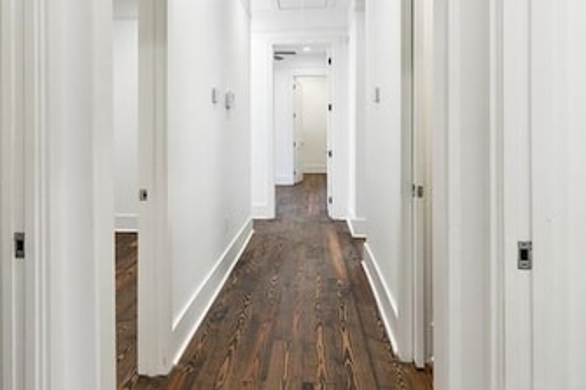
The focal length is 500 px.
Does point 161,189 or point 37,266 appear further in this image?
point 161,189

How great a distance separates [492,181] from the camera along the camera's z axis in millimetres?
1243

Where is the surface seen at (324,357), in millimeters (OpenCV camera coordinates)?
(152, 832, 2760)

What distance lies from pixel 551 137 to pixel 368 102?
295 centimetres

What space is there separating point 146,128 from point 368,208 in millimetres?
2435

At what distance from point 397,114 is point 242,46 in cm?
252

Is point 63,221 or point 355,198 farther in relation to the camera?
point 355,198

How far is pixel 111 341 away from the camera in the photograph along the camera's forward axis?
148 centimetres

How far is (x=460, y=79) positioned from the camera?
1.26m

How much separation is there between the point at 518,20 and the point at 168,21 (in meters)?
1.64

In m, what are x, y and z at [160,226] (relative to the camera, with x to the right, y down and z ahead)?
(-0.64, 0.14, 2.38)

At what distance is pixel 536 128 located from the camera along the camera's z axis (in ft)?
3.98

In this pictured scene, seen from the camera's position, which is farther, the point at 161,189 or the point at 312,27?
the point at 312,27

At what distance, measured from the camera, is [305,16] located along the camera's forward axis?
234 inches

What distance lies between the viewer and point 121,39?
5124 mm

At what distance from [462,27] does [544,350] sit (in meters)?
0.80

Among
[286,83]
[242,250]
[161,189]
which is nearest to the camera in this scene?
[161,189]

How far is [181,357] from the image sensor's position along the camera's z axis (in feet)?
8.83

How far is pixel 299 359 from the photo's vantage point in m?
2.72

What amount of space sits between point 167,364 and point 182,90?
1.40m

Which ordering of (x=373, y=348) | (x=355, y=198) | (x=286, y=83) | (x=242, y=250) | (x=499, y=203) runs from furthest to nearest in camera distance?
1. (x=286, y=83)
2. (x=355, y=198)
3. (x=242, y=250)
4. (x=373, y=348)
5. (x=499, y=203)

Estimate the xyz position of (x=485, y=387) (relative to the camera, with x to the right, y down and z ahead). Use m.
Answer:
(0.46, 0.46, 1.34)

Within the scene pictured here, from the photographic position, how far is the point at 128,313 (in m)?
3.25
